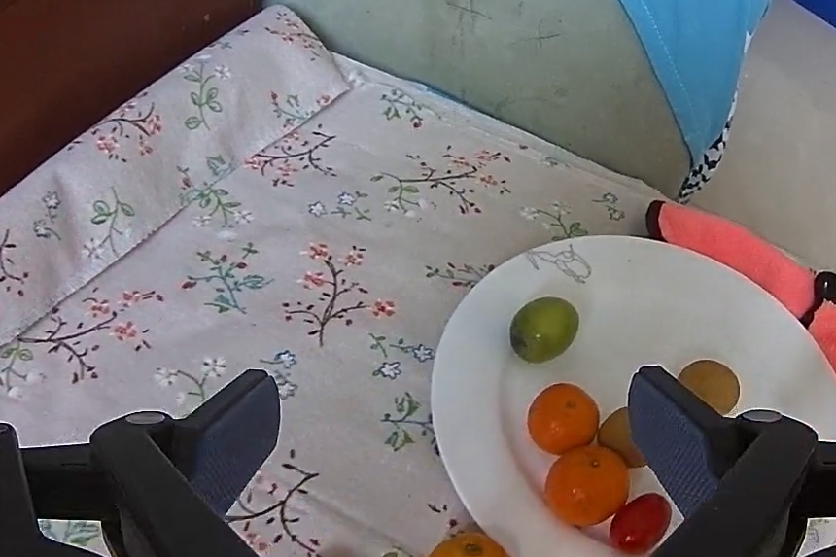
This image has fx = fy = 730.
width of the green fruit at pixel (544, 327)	3 cm.
